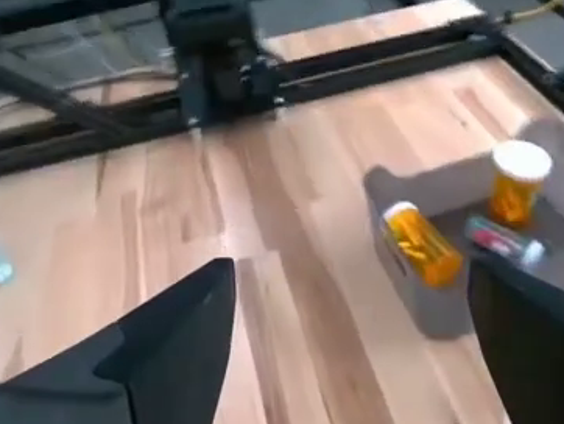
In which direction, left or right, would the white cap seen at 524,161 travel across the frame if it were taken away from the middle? Right
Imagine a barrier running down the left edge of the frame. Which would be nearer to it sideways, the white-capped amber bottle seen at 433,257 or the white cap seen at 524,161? The white-capped amber bottle
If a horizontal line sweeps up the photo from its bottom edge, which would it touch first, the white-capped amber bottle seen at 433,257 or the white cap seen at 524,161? The white-capped amber bottle
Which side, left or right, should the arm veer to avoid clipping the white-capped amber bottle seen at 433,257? Left
